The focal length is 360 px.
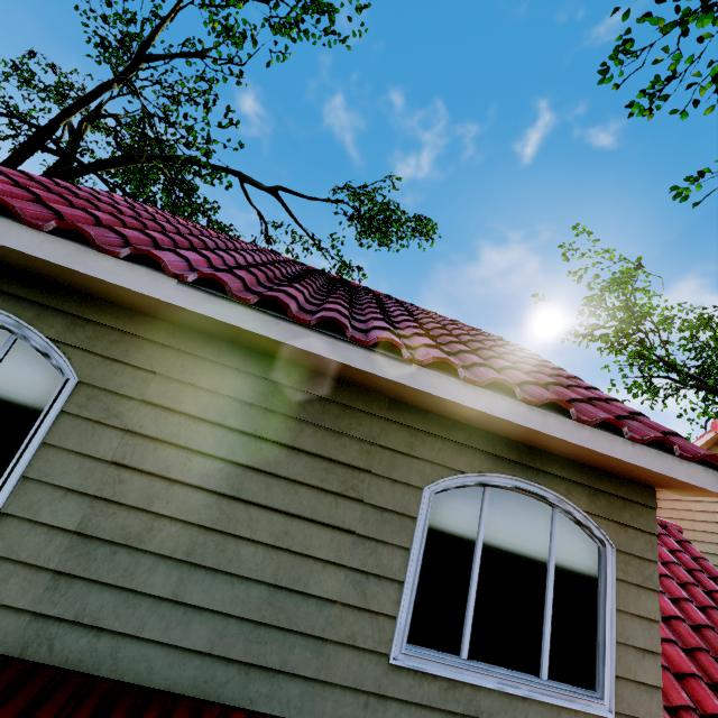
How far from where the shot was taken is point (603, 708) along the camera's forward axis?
2984 mm

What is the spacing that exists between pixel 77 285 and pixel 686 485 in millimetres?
5704

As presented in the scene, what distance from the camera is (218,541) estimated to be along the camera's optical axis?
9.02ft

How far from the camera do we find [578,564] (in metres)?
3.38

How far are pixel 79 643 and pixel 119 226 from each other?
366 cm

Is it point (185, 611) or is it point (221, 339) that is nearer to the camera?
point (185, 611)

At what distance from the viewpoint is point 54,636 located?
7.80 ft

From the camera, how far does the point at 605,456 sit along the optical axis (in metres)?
3.25

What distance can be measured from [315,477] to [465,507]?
141 cm

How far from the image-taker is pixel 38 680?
2229 mm

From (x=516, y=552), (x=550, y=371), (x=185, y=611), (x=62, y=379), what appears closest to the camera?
(x=185, y=611)

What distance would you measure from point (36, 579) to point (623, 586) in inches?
189

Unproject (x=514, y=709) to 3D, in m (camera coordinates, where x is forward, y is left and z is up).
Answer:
(2.84, -1.23, -2.77)

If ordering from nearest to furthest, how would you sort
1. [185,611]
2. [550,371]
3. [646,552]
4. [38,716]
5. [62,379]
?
[38,716]
[185,611]
[62,379]
[646,552]
[550,371]

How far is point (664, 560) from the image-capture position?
22.6 ft

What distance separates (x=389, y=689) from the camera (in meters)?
2.69

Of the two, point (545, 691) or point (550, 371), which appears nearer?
point (545, 691)

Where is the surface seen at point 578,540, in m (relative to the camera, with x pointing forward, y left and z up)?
(3.45, -2.11, -1.74)

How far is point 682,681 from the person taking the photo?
4684 mm

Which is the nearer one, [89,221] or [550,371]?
[89,221]

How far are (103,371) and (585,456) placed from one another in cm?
434

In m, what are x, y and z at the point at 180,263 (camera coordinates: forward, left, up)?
(3.03, 1.51, 0.81)

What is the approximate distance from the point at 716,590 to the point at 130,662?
9287mm
